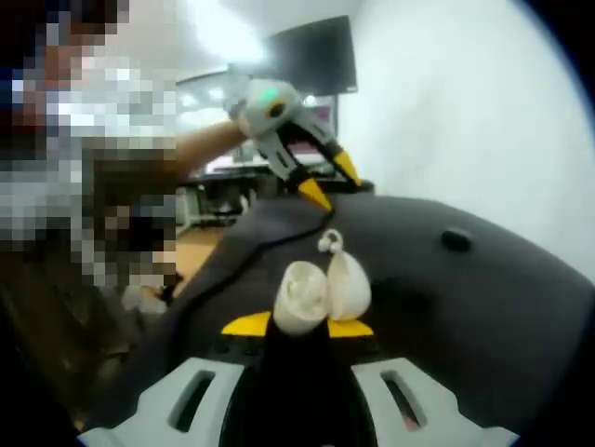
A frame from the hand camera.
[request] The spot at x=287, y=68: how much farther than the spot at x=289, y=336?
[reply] 20.8 inches
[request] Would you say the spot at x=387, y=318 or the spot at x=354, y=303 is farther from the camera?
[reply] the spot at x=387, y=318
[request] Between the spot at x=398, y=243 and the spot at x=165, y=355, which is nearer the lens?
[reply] the spot at x=165, y=355
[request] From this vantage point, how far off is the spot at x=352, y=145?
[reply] 68.7 inches
